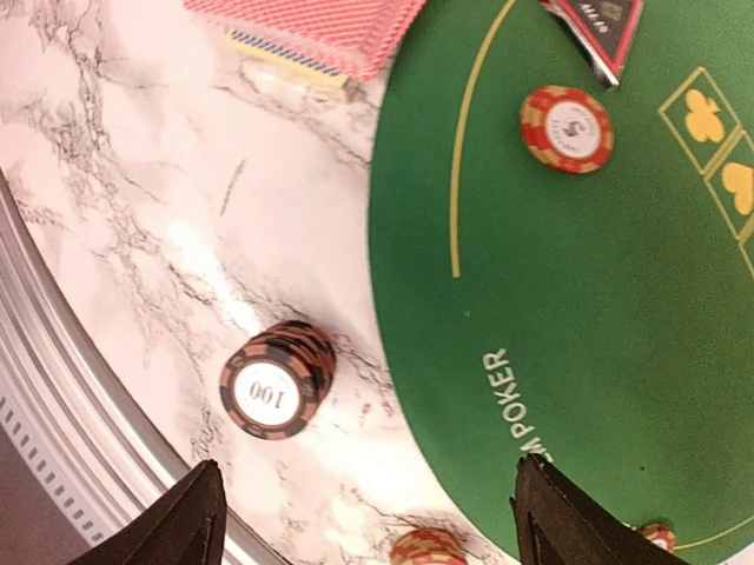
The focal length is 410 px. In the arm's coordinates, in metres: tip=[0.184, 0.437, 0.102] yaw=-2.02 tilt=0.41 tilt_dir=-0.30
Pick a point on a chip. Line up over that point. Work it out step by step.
Chip: at (567, 126)
Spot straight below the gripper: (382, 383)
Error right in the image ≈ 0.084 m
Error up in the image ≈ 0.115 m
Image right, in the arm's axes = (cos(yaw), sin(yaw)) = (cos(-2.02), sin(-2.02)) = (-0.434, -0.901)
Image up, in the arm's axes = (-sin(yaw), cos(yaw)) = (0.901, -0.434)
Move = error right × image right + error up × image up = 0.084 × (-0.434, -0.901) + 0.115 × (0.901, -0.434) = (0.067, -0.126) m
Target = tip + move = (0.184, 0.437) + (0.067, -0.126) = (0.251, 0.311) m
Length of the move = √(0.067² + (-0.126)²) = 0.143 m
Lined up already (within 0.02 m)? 0.143 ≥ 0.02, so no
